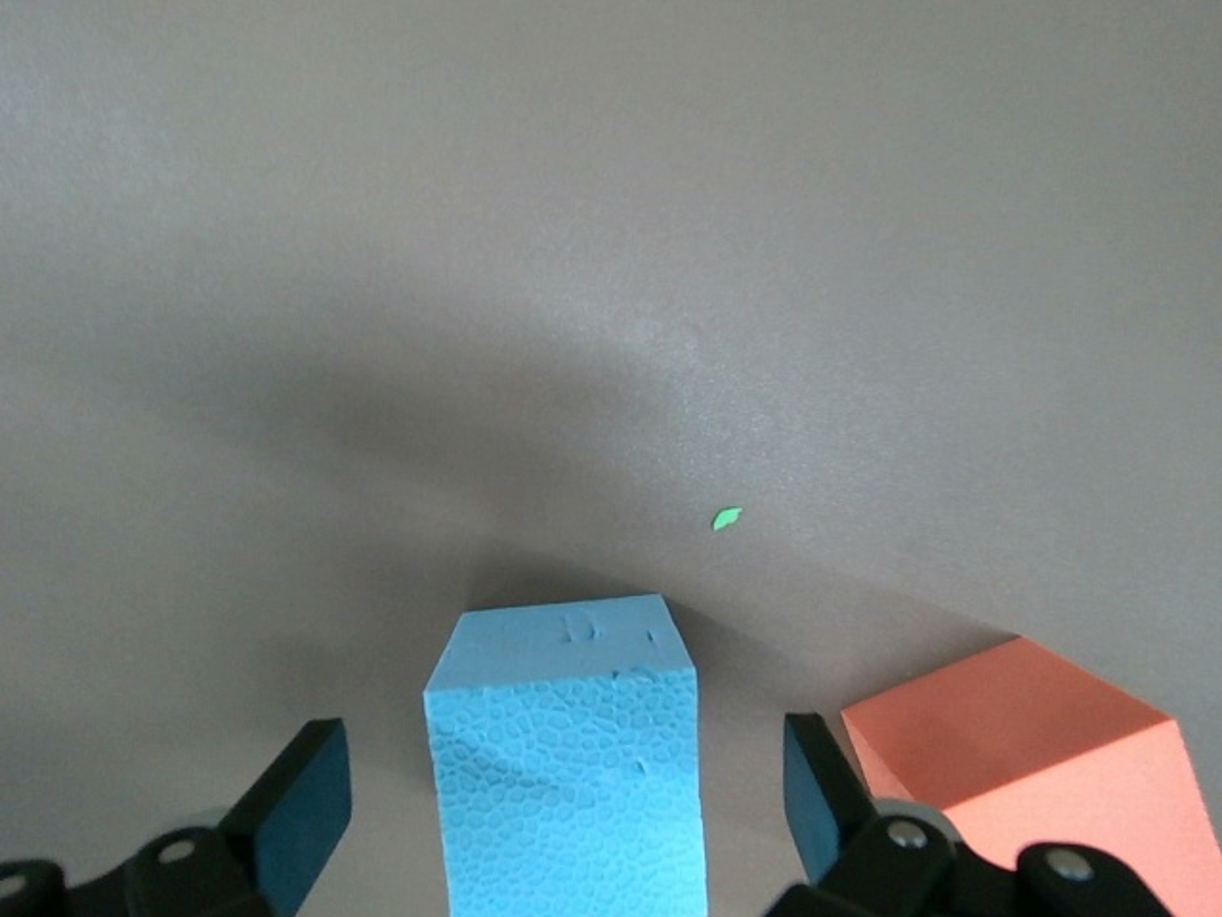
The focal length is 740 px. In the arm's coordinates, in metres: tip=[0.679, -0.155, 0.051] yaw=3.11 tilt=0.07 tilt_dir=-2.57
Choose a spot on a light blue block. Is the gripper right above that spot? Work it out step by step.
Light blue block: pixel (558, 705)
Spot straight below the gripper: (567, 730)
Error right in the image: about -0.002 m
Error up in the image: about 0.006 m
Image right, in the arm's axes = (cos(yaw), sin(yaw)) = (cos(3.11), sin(3.11)) = (-1.000, 0.032)
Image up, in the arm's axes = (-sin(yaw), cos(yaw)) = (-0.032, -1.000)
Move = error right * image right + error up * image up = -0.002 * (-1.000, 0.032) + 0.006 * (-0.032, -1.000) = (0.002, -0.006) m
Goal = tip + move = (0.679, -0.155) + (0.002, -0.006) = (0.681, -0.161) m
Length of the move = sqrt(0.002^2 + (-0.006)^2) = 0.006 m
Lined up (within 0.02 m)? 0.006 < 0.02, so yes
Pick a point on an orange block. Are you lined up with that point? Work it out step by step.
Orange block: pixel (1012, 740)
Spot straight below the gripper: (567, 730)
Error right in the image: about 0.107 m
Error up in the image: about -0.011 m
Image right, in the arm's axes = (cos(yaw), sin(yaw)) = (cos(3.11), sin(3.11)) = (-1.000, 0.032)
Image up, in the arm's axes = (-sin(yaw), cos(yaw)) = (-0.032, -1.000)
Move = error right * image right + error up * image up = 0.107 * (-1.000, 0.032) + (-0.011) * (-0.032, -1.000) = (-0.107, 0.014) m
Goal = tip + move = (0.679, -0.155) + (-0.107, 0.014) = (0.572, -0.141) m
Length of the move = sqrt((-0.107)^2 + 0.014^2) = 0.108 m
Lined up (within 0.02 m)? 0.108 >= 0.02, so no
